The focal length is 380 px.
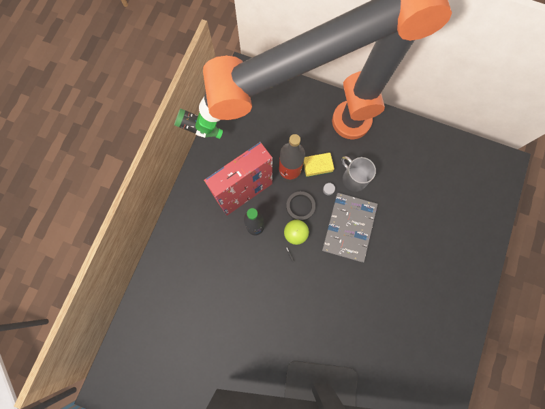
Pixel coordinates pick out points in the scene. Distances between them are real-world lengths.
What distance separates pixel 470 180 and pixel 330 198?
0.498m

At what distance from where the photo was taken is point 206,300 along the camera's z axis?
4.074ft

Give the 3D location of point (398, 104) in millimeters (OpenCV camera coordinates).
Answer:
(494, -392, 1498)

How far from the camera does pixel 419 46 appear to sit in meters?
1.166

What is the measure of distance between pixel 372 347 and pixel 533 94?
933 mm

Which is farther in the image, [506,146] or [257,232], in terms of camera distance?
[506,146]

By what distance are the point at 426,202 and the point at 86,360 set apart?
1347 millimetres

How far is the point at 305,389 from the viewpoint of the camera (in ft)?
3.857

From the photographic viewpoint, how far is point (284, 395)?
117.4 cm

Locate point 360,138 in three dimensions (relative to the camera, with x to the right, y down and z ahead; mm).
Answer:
(314, -238, 1367)

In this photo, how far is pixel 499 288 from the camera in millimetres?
2056

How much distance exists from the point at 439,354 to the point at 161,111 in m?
1.195

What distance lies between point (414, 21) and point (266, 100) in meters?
0.692

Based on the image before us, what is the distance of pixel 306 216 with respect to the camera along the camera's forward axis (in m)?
1.280

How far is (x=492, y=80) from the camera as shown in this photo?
118.8cm

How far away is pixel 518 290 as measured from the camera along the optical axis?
2.054 m

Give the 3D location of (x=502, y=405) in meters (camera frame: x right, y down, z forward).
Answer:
(1.164, 1.019, 1.929)

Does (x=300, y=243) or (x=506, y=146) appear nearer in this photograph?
(x=300, y=243)

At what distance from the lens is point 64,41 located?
2370 mm

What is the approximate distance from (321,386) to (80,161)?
1.825m
